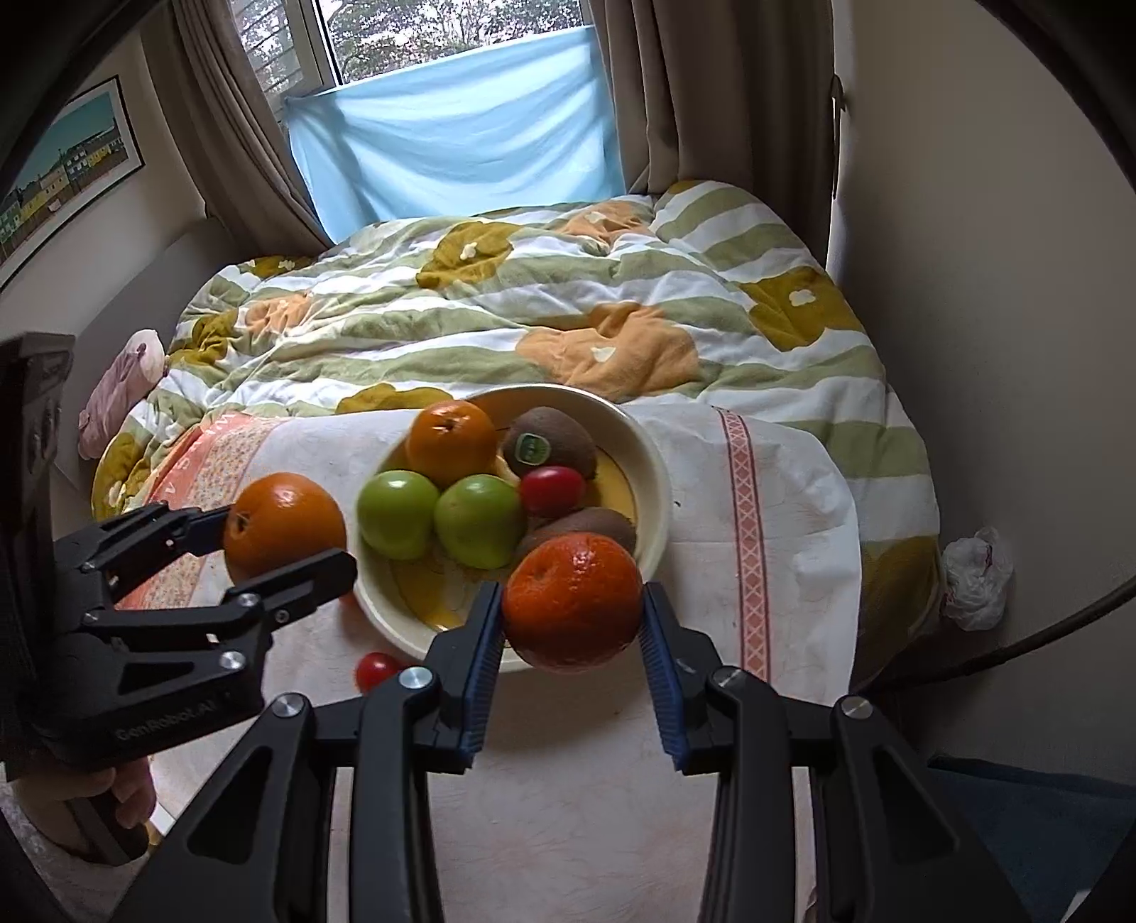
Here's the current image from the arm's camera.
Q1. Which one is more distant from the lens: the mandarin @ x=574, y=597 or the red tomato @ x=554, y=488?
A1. red tomato

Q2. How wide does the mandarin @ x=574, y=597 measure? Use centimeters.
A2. 3.4

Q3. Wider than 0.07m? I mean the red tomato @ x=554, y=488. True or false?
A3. False.

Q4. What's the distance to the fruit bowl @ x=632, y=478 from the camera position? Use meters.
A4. 0.272

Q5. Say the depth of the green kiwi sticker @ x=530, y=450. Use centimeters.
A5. 25.6

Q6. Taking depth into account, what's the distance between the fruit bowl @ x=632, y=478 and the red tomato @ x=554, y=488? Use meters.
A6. 0.062

